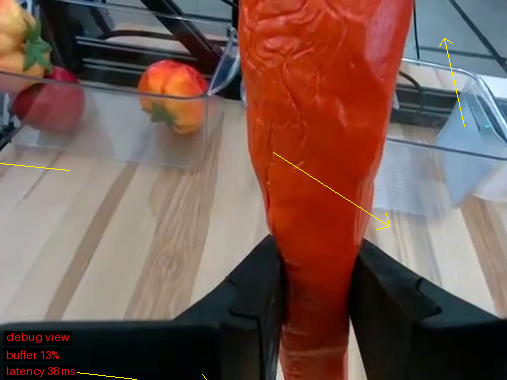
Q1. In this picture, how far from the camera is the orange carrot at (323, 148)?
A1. Roughly 73 millimeters

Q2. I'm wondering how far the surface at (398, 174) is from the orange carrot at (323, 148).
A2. Roughly 354 millimeters

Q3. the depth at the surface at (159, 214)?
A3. Roughly 334 millimeters

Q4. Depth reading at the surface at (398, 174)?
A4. Roughly 391 millimeters

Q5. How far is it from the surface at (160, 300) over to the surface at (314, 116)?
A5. Roughly 247 millimeters

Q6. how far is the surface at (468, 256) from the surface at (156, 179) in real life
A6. Roughly 322 millimeters

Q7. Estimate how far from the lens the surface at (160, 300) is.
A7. Roughly 278 millimeters

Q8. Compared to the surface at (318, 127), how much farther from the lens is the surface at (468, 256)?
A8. Roughly 249 millimeters

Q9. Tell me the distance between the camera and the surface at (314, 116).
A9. Roughly 71 millimeters

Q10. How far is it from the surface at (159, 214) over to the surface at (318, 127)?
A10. Roughly 285 millimeters

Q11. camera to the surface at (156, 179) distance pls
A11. Roughly 364 millimeters

